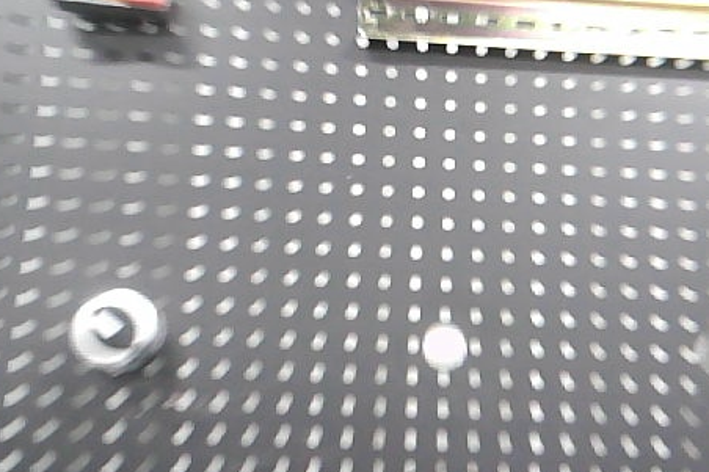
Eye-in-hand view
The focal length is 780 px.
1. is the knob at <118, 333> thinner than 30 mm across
No.
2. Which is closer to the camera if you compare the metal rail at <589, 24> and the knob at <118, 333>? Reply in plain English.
Comparing the metal rail at <589, 24> and the knob at <118, 333>, the smaller distance from the camera belongs to the knob.
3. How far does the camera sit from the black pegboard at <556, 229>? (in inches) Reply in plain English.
The range from the camera to the black pegboard at <556, 229> is 16.1 in.
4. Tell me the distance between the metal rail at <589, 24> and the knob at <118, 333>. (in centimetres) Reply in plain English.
The direct distance between the metal rail at <589, 24> and the knob at <118, 333> works out to 28.8 cm.
